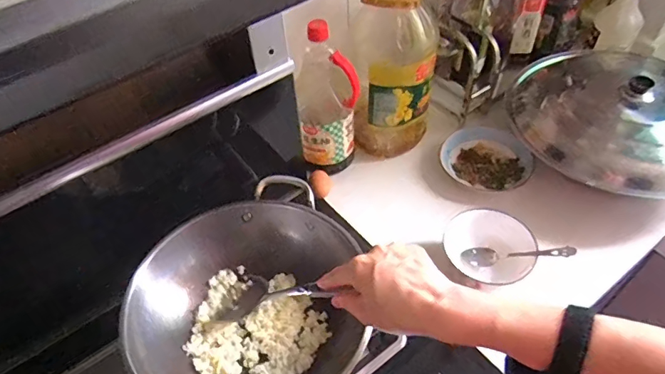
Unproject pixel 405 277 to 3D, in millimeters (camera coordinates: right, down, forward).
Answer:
(67, 84, 426)

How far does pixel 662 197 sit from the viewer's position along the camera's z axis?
2.475ft

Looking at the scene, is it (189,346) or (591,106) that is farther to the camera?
(591,106)

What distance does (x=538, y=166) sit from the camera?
813 mm

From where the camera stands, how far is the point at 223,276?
0.723m

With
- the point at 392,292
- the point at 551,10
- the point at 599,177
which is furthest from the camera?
the point at 551,10

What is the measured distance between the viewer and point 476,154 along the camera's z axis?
3.059ft

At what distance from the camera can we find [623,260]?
878mm

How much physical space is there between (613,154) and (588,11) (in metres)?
0.442

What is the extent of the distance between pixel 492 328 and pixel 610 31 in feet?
3.160

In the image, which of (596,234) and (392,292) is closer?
(392,292)

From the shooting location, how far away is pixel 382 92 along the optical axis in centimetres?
83.1

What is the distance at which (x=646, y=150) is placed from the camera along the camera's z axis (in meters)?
0.799

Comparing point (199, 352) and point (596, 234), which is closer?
point (199, 352)

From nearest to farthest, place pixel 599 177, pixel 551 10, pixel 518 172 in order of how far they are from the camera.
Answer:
pixel 599 177, pixel 518 172, pixel 551 10

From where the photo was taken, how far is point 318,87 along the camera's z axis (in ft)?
2.642

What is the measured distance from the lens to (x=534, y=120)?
0.877 m

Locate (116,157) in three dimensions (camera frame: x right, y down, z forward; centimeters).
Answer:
(-40.9, -5.5, 88.5)

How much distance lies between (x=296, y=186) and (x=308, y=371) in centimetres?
27.4

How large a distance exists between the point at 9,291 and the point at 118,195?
0.257 metres

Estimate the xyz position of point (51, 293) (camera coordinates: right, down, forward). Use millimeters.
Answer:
(-528, 201, 858)

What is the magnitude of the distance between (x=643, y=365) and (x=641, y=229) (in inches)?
22.52

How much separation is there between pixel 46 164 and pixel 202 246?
370 mm
